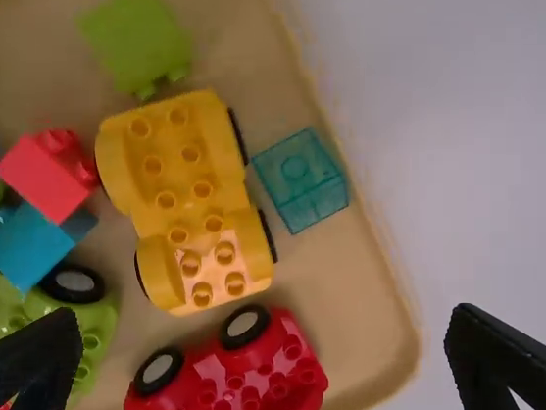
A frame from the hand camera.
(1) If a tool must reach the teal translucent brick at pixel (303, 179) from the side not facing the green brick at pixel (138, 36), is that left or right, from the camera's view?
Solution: Right.
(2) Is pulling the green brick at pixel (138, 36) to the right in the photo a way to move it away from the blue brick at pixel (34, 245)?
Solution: Yes.
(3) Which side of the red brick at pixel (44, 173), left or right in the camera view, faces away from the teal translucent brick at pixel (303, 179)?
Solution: Left.
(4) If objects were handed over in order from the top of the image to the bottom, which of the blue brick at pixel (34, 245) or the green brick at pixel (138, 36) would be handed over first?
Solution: The green brick.
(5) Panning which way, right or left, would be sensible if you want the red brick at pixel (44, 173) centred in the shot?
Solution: Left.
